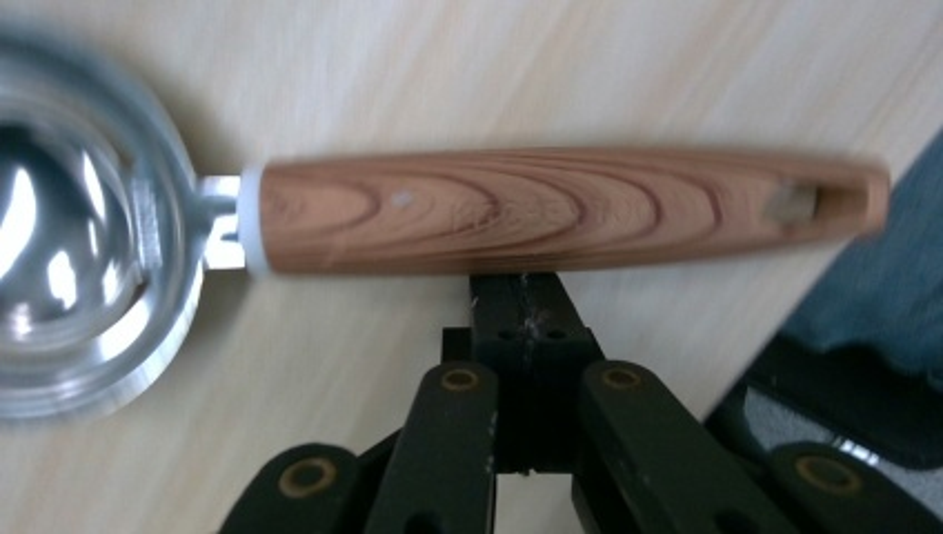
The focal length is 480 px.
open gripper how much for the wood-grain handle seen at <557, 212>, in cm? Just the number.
3.1
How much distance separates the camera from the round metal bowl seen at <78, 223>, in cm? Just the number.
11.6
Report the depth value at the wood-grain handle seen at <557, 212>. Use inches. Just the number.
4.7
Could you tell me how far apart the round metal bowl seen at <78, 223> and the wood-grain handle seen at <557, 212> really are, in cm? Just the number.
11.6
